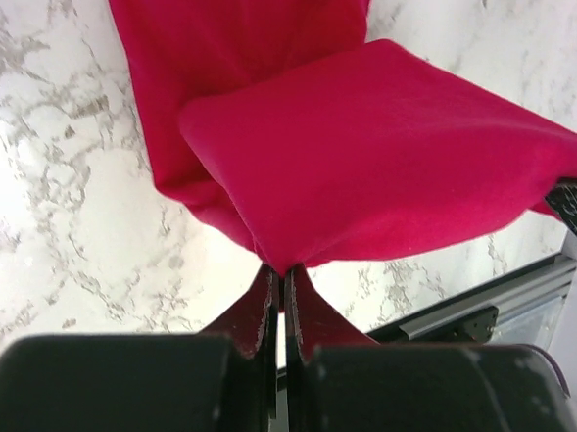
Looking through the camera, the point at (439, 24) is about 34.2 centimeters away.
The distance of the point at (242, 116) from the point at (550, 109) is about 42.2 centimeters.
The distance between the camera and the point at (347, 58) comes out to 27.2 centimeters.
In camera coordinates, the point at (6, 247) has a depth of 25.5 centimeters.
